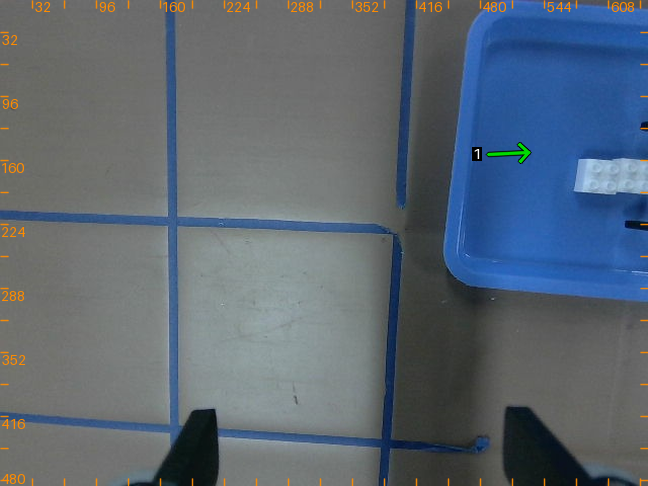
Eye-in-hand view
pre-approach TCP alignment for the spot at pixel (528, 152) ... 0.187 meters to the right; 0.114 meters up
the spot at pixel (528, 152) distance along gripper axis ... 0.329 meters
